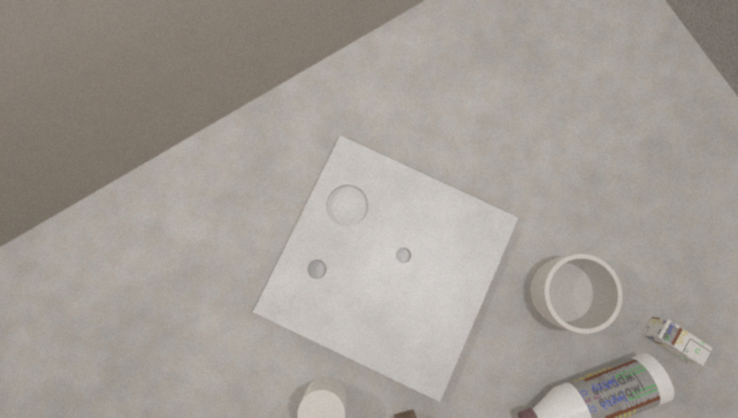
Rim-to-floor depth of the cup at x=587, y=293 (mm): 46
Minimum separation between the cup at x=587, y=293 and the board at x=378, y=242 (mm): 41
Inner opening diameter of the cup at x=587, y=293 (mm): 69
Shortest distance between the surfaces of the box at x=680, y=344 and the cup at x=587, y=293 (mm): 59
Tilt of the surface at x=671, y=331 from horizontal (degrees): 0
